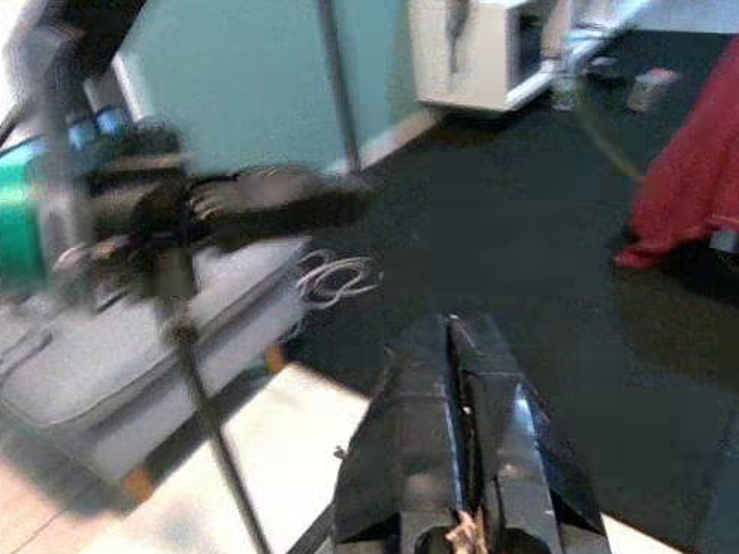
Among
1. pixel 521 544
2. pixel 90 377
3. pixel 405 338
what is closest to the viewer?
pixel 521 544

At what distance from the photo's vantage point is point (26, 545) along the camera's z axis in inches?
41.35

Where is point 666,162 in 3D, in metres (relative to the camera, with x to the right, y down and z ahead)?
(0.639, -0.248, 1.279)

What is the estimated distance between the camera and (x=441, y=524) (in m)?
0.065

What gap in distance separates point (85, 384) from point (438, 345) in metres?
0.887

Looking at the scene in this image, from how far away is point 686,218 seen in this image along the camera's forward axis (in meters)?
1.203

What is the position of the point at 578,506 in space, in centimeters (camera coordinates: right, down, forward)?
(2.3, 2.5, 6.6)

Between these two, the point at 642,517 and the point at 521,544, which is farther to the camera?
the point at 642,517

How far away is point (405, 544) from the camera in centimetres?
6.3

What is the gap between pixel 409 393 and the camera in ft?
0.256

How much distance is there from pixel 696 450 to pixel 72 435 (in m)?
0.967

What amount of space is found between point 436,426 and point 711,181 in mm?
1253

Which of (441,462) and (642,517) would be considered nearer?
(441,462)

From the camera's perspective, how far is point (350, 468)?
0.076 meters

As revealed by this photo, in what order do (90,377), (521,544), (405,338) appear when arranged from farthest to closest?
(90,377)
(405,338)
(521,544)

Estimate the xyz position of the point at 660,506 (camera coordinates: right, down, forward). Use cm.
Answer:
(44.9, 35.4, 92.7)

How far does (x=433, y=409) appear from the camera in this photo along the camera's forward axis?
0.076 metres

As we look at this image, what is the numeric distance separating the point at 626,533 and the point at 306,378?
649mm

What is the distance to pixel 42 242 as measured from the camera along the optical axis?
20.8 cm

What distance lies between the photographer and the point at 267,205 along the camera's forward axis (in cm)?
22.0

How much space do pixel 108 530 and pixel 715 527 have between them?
96.6cm

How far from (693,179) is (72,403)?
1.157 metres

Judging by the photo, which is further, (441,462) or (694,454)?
(694,454)
